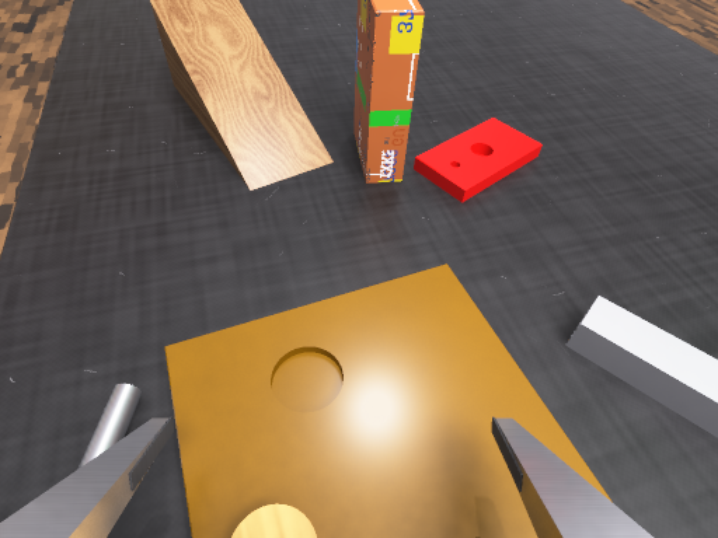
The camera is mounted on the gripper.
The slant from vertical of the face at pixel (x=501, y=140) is 90°.
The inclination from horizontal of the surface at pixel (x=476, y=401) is 0°.
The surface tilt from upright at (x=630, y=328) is 90°.
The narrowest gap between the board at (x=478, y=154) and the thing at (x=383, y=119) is 1 cm.
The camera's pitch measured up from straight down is 41°.
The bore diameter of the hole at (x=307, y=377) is 3 cm.
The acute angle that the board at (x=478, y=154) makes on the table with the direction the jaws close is 40°.
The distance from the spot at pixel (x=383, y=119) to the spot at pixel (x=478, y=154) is 9 cm.
